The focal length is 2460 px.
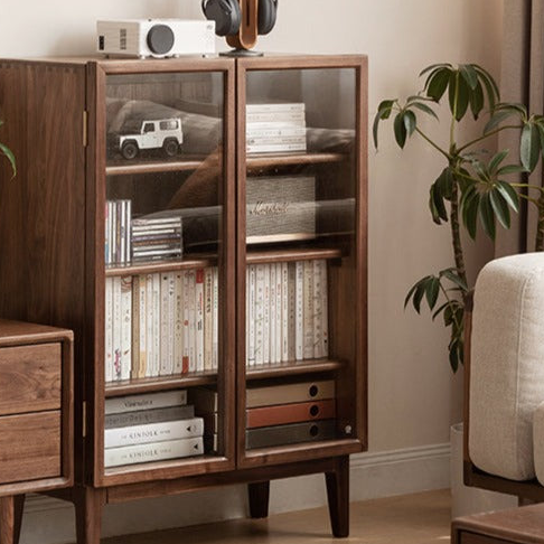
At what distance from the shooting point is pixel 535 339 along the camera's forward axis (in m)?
4.93

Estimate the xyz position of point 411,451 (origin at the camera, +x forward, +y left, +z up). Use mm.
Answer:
(6816, -386, -497)

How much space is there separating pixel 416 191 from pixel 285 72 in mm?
1137

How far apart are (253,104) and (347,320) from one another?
0.63 meters

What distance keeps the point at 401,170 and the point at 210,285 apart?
1200 millimetres

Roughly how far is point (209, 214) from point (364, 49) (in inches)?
43.7

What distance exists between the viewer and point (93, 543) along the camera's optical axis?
17.7 ft

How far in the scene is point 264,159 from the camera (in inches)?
223

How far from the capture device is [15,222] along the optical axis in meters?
5.52

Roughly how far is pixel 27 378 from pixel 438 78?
1.61 m

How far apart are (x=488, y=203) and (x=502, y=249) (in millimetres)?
990

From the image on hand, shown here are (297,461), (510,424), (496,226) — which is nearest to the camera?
(510,424)

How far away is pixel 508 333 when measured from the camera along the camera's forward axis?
4.94 metres

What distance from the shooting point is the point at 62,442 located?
204 inches

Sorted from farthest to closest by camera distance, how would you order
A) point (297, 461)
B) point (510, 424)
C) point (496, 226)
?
point (496, 226), point (297, 461), point (510, 424)

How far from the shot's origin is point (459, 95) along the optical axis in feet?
20.2

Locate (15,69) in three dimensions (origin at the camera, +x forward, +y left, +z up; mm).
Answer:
(5445, 567, 446)

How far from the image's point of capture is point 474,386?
507cm

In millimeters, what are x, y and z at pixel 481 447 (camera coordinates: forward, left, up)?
(5050, -431, -359)

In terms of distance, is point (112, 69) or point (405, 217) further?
point (405, 217)

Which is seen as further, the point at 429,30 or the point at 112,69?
the point at 429,30

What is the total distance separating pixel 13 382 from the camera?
5032mm

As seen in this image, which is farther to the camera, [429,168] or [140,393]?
[429,168]
